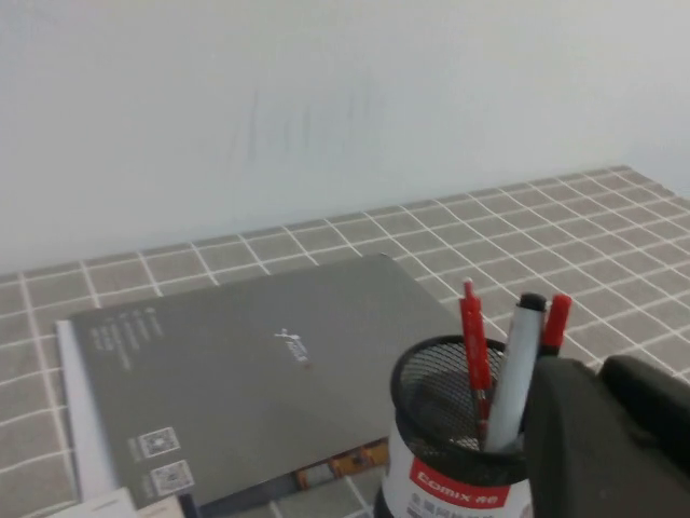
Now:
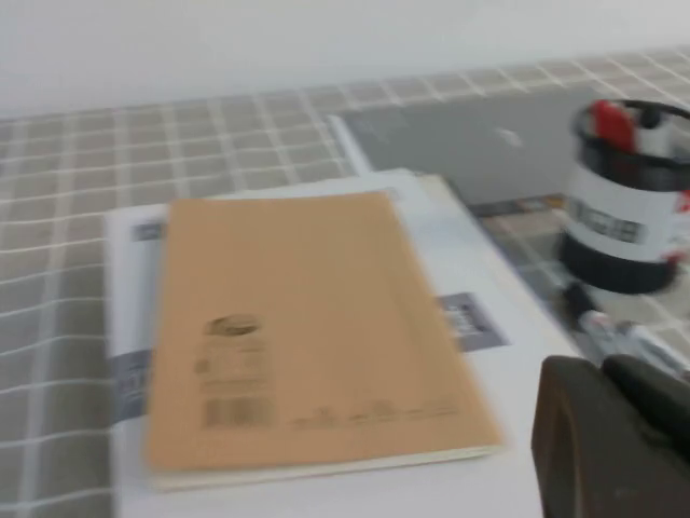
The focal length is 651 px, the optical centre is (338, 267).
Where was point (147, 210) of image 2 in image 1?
out of view
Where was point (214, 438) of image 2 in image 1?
out of view
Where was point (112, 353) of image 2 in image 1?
out of view
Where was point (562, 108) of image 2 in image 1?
[356, 290]
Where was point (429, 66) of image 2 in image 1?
[201, 227]
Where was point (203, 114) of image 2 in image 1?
out of view
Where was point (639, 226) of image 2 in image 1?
out of view
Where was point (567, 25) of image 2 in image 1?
[357, 174]
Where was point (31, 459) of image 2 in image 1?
out of view
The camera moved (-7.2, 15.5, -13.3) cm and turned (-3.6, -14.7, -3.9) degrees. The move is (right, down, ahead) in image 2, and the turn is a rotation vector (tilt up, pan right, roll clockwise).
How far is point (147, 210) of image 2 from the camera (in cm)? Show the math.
Match in image 1: out of view, so can't triangulate
Estimated depth ≈ 42.7 cm
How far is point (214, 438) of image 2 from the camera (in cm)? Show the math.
Match in image 1: out of view, so can't triangulate
Estimated depth ≈ 26.5 cm
